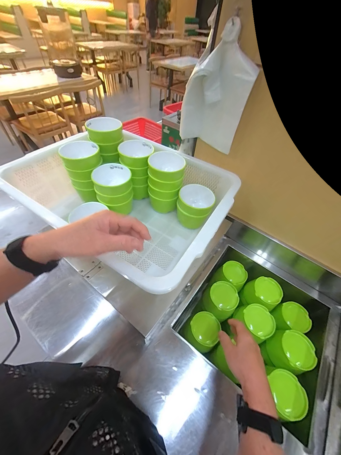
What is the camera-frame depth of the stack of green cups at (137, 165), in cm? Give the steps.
Opposite edges: (135, 139), (135, 199)
True span parallel to the image plane ≈ 20.1 cm
Span in pixels = 199 − 139 = 60 px
Focal length ≈ 180 px
Depth = focal length × true span ÷ span in pixels = 180 × 20.1 ÷ 60 = 60.3 cm
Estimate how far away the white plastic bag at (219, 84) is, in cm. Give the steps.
Opposite edges: (237, 16), (191, 138)
True span parallel to the image plane ≈ 31.3 cm
Span in pixels = √((237 − 191)² + (138 − 16)²) = 130 px
Depth = focal length × true span ÷ span in pixels = 180 × 31.3 ÷ 130 = 43.3 cm
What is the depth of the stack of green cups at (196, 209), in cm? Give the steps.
Opposite edges: (196, 183), (196, 229)
True span parallel to the image plane ≈ 14.2 cm
Span in pixels = 229 − 183 = 46 px
Depth = focal length × true span ÷ span in pixels = 180 × 14.2 ÷ 46 = 55.6 cm
